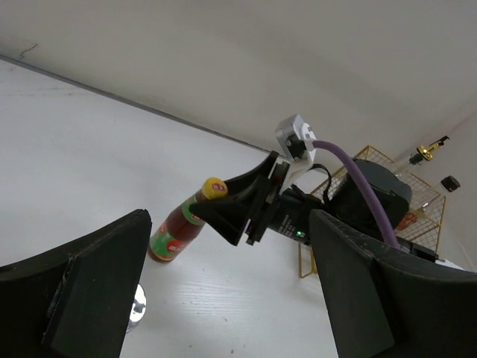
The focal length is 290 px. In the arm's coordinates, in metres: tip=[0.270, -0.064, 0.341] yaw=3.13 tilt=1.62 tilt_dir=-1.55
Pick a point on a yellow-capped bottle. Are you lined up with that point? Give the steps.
Yellow-capped bottle: pixel (181, 227)
Going straight down, the gripper lands at: (101, 352)
Error right in the picture ~ 0.048 m
Error up in the picture ~ 0.148 m
Picture right, in the arm's axes = (cos(yaw), sin(yaw)) = (cos(3.13), sin(3.13)) = (-1.000, 0.012)
Picture up, in the arm's axes = (-sin(yaw), cos(yaw)) = (-0.012, -1.000)
Move = error right * picture right + error up * picture up = 0.048 * (-1.000, 0.012) + 0.148 * (-0.012, -1.000) = (-0.050, -0.147) m
New position = tip + move = (0.270, -0.064) + (-0.050, -0.147) = (0.220, -0.211) m
Distance to move = sqrt((-0.050)**2 + (-0.147)**2) = 0.155 m
Lined up (within 0.02 m)? 0.155 >= 0.02, so no
